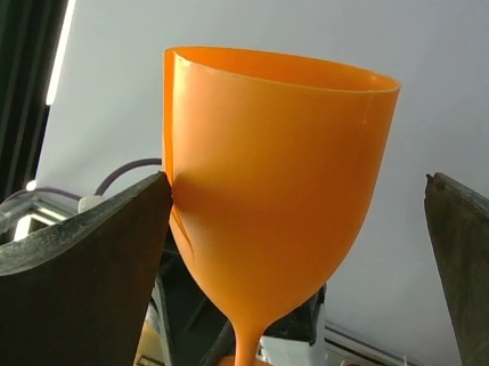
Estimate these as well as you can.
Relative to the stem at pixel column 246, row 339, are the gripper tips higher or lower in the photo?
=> higher
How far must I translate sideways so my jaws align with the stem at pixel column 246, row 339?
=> left 1.7 centimeters
